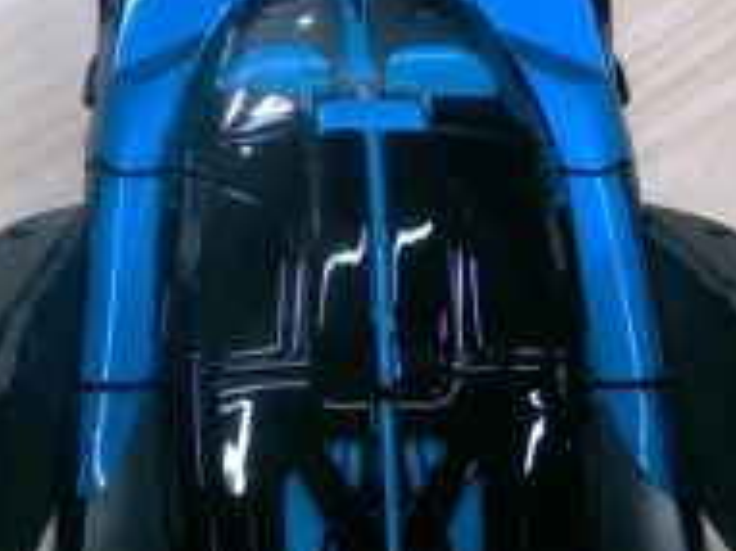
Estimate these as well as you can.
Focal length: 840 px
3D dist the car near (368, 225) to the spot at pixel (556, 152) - 0.02 meters
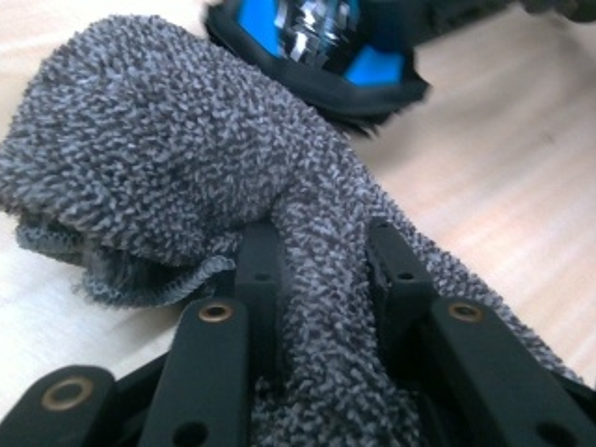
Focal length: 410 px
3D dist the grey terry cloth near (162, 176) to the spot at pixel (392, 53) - 0.09 meters
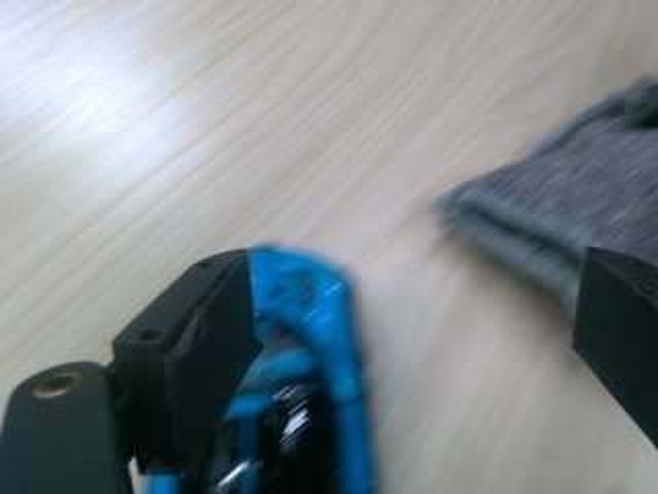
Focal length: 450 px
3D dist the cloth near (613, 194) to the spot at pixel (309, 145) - 0.13 meters
